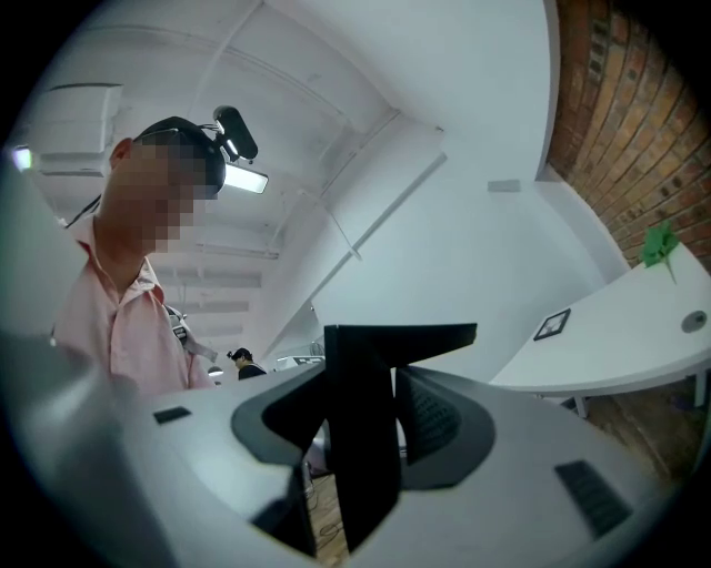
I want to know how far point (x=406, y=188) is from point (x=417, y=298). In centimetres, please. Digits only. 97.7
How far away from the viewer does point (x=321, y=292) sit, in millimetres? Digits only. 2161
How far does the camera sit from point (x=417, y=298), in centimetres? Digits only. 131.3
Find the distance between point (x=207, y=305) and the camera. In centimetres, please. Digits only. 310.5
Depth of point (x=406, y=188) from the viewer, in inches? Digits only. 53.2
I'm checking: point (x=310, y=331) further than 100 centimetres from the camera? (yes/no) Yes
